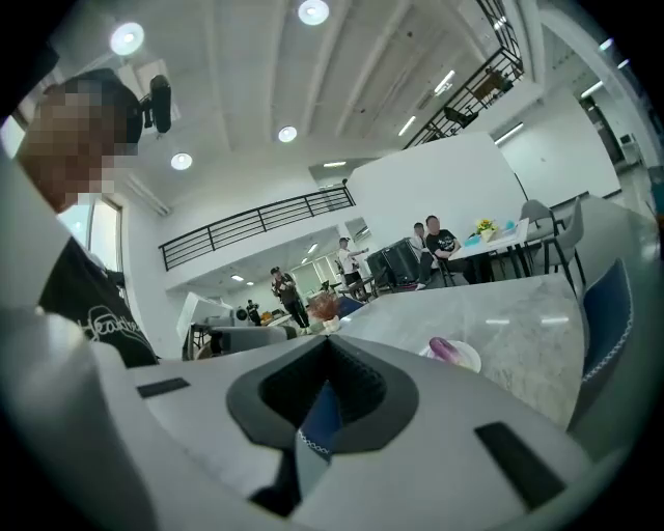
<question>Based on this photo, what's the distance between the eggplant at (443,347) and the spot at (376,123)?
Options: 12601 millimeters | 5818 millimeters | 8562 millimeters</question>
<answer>8562 millimeters</answer>
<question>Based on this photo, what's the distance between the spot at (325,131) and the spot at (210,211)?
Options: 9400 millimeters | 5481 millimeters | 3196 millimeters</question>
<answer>5481 millimeters</answer>
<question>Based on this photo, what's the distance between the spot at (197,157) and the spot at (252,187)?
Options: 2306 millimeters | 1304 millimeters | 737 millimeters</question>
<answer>2306 millimeters</answer>
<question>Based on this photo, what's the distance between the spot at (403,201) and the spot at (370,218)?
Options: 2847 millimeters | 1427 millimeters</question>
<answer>1427 millimeters</answer>
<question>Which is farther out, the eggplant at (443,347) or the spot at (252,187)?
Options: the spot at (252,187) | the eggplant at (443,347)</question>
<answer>the spot at (252,187)</answer>
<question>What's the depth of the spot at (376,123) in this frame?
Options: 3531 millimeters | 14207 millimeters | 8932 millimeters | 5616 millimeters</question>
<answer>5616 millimeters</answer>
